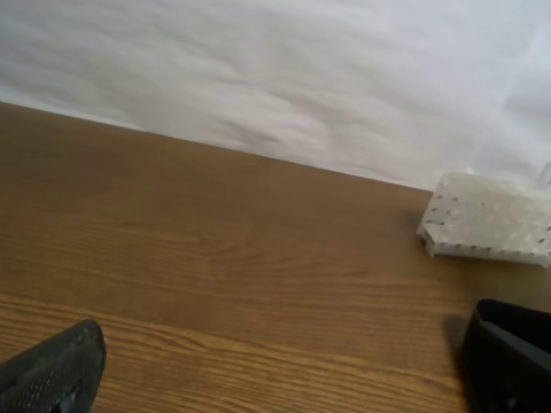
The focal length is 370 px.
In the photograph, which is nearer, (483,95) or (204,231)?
(204,231)

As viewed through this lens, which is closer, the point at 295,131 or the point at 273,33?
the point at 273,33

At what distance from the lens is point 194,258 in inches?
15.10

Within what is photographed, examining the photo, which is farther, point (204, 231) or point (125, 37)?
point (125, 37)

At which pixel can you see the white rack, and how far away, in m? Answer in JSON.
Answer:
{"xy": [497, 218], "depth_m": 0.445}

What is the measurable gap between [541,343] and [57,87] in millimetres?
745

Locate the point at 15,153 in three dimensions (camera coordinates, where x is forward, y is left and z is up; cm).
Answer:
(50.1, 34.8, 7.1)

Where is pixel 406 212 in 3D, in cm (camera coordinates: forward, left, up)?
(55.6, -19.8, -1.0)

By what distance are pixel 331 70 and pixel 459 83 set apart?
194mm

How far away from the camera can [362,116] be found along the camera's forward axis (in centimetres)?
58.9

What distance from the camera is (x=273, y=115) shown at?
0.602 meters

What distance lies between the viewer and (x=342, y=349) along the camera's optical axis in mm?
317

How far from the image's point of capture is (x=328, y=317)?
0.346 meters

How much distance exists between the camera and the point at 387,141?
1.986 feet

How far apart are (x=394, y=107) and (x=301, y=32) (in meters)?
0.181

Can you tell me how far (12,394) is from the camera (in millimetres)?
69

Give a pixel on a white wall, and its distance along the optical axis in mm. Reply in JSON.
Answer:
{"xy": [266, 69], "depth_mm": 567}

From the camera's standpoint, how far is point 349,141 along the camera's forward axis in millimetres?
612

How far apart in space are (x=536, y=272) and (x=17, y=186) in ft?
2.142
